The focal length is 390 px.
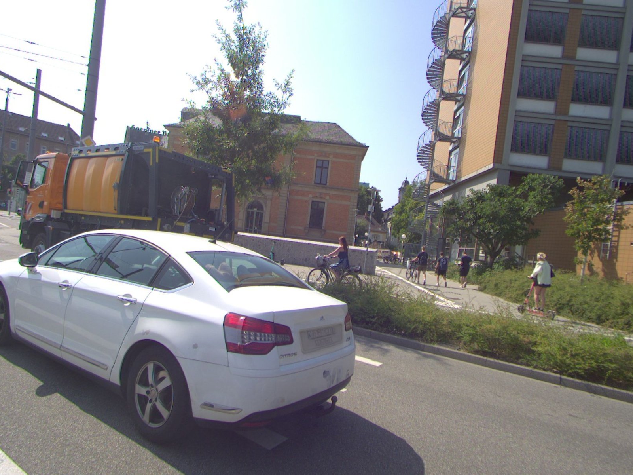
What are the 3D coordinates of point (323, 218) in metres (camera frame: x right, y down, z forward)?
(0.64, -1.82, 39.40)

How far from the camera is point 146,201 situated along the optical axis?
321 inches

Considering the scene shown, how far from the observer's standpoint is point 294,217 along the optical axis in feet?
129

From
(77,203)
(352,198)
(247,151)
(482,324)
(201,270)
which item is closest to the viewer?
(201,270)

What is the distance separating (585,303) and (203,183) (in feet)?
41.2

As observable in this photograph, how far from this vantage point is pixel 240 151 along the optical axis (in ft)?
32.7

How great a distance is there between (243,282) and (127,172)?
5.49 meters

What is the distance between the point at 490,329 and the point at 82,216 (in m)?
8.64

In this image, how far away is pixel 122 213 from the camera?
25.2 ft

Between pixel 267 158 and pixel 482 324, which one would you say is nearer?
pixel 482 324

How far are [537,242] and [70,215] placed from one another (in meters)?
28.2

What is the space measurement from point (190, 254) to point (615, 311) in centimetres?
1314

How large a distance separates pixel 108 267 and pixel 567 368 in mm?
6529

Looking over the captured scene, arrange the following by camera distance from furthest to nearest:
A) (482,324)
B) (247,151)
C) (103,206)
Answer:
(247,151), (103,206), (482,324)

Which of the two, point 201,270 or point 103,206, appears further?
point 103,206

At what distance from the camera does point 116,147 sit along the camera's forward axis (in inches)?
317

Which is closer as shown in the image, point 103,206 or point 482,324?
point 482,324

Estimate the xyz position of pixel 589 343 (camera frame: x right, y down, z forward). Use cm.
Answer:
(423, 158, 624)

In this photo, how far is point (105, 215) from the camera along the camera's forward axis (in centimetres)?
793

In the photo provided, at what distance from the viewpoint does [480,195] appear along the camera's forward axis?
83.0ft

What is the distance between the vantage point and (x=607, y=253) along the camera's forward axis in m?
21.8

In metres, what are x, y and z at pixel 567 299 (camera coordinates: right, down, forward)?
(8.30, 2.00, 13.33)

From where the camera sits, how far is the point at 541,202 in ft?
70.7
